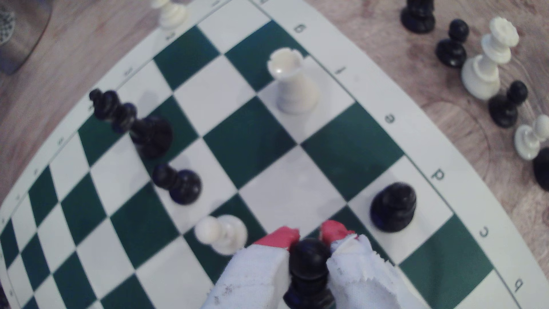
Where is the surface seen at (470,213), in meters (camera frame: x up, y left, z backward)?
(-0.024, -0.084, -0.141)

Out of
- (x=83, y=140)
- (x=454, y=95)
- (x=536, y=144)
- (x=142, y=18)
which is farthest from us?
(x=142, y=18)

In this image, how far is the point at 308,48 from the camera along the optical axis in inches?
7.19

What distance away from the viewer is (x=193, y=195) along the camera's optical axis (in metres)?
0.16

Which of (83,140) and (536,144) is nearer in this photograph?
(536,144)

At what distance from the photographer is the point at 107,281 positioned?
0.16m

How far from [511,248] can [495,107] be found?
0.07 meters

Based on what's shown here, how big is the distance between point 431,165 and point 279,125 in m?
0.07

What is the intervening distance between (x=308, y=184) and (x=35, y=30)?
1.067ft

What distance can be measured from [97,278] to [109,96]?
10.4 centimetres

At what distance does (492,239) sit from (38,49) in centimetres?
40.6

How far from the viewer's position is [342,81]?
0.17 metres

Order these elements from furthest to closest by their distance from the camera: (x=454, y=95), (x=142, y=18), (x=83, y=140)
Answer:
(x=142, y=18)
(x=83, y=140)
(x=454, y=95)

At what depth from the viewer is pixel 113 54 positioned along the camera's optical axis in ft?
0.70

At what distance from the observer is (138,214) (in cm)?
17.1

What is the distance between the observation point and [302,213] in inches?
6.14

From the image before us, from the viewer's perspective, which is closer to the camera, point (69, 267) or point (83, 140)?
point (69, 267)

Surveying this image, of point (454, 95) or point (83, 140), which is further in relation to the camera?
point (83, 140)

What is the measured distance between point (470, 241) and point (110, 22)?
28.6 centimetres

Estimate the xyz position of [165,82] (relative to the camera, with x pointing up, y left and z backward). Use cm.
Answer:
(4.7, 7.3, -19.4)

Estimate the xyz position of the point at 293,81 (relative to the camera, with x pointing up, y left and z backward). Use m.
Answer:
(0.034, -0.002, -0.147)

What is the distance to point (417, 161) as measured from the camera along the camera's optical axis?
0.15m

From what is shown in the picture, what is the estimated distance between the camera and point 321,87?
174mm
